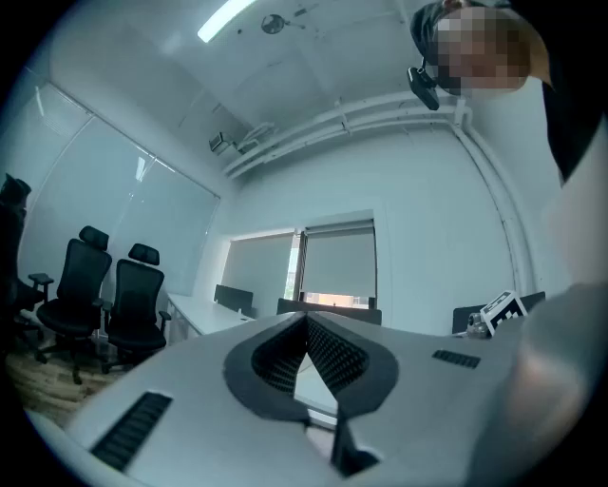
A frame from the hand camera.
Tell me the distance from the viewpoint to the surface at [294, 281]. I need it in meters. 1.465 m
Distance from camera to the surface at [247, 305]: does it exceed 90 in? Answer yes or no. no
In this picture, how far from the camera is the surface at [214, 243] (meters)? 2.009 m
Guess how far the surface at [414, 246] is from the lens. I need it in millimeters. 840 mm
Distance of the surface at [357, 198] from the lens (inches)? 46.9 in
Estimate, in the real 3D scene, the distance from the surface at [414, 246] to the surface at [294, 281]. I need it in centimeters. 111.9 cm
